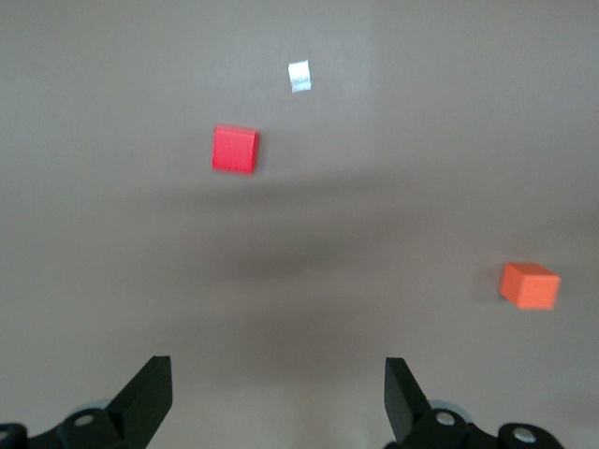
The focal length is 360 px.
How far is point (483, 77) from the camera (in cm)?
45.2
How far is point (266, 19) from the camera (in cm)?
42.3
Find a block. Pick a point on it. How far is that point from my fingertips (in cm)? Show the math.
Where the fingertips would meet: at (279, 365), depth ≈ 16.4 cm
Block: at (529, 285), depth ≈ 49.1 cm
Ahead = object depth - fingertip depth = 49.1 - 16.4 = 32.7 cm
Right of the fingertips ≈ 32.0 cm
Down from the fingertips ≈ 1.6 cm
Straight-line distance = sqrt(ahead^2 + right^2 + down^2) = sqrt(32.7^2 + 32.0^2 + 1.6^2) = 45.8 cm
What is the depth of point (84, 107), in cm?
44.2
